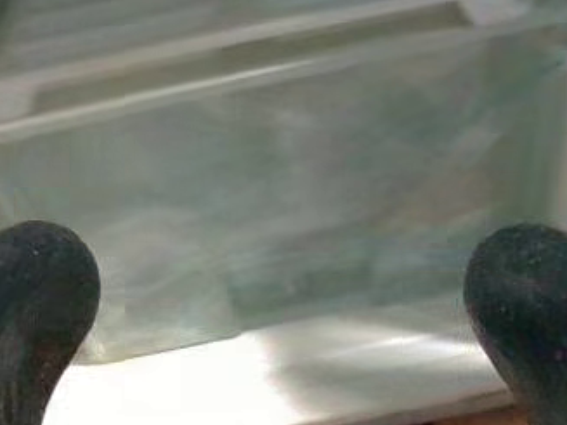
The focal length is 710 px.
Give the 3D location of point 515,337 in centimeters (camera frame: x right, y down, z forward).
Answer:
(2.9, 1.6, 9.1)

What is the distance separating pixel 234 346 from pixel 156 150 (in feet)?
0.621

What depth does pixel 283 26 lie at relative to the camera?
39.5 cm

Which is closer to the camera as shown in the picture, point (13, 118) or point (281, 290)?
point (13, 118)

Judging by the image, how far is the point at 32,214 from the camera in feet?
1.463

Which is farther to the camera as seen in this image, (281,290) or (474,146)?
(281,290)

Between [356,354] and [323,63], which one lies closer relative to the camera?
[323,63]

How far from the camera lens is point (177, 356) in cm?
55.1

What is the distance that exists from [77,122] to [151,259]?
125 millimetres

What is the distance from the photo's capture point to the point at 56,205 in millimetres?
445

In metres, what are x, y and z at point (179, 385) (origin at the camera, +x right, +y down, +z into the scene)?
(-0.079, 0.132, 0.534)

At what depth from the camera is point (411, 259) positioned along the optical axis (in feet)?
1.762

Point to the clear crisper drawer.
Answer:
(255, 179)

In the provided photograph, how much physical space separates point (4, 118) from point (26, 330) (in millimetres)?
353

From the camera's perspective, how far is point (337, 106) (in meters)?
0.431

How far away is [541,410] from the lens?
0.088m

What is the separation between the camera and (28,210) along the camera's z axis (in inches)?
17.46

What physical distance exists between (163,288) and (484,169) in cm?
23.9
